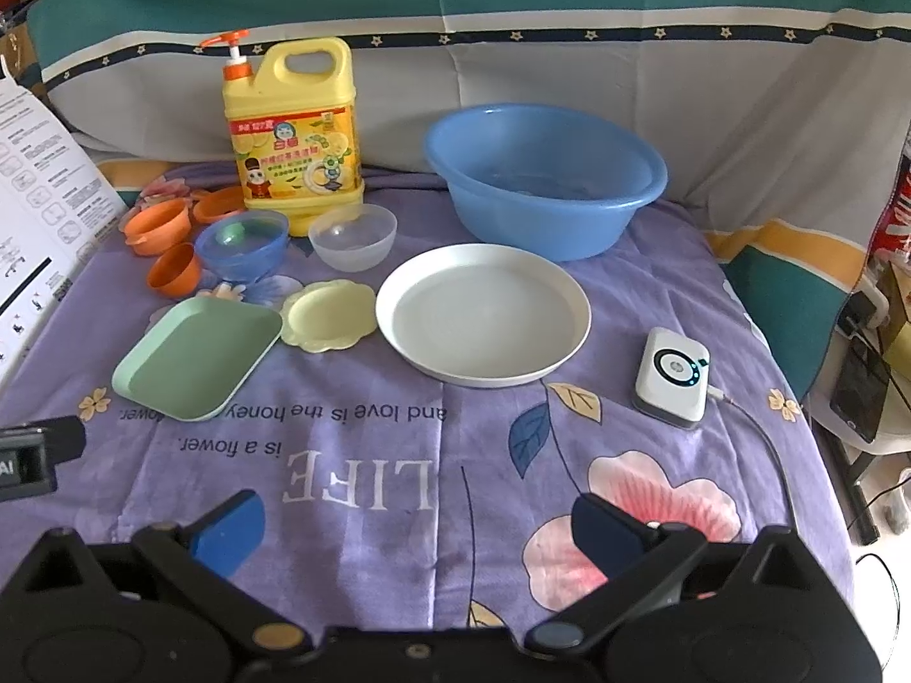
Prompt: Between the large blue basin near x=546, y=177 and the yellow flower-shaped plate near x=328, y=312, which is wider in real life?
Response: large blue basin

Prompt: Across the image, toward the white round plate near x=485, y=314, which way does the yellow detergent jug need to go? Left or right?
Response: right

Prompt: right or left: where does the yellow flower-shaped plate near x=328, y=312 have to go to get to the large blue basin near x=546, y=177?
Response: right

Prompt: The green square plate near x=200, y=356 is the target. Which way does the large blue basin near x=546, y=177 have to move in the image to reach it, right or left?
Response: left

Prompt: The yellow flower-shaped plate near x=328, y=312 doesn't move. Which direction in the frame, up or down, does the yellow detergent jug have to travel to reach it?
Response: down

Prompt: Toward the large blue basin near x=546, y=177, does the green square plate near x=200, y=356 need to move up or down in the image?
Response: up

